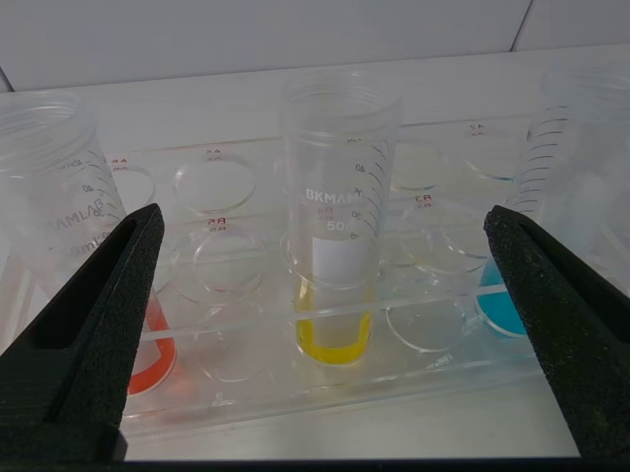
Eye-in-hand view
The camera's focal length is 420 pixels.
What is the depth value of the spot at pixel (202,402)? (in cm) Close to 17.7 cm.
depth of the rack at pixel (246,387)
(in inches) 7.1 in.
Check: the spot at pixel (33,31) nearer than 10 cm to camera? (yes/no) No
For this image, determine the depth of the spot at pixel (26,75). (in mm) It's roughly 295 mm from the lens.
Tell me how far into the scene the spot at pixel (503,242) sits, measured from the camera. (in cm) The spot at pixel (503,242) sits about 11.6 cm away.
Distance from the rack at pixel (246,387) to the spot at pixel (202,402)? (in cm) My estimate is 1.9 cm.
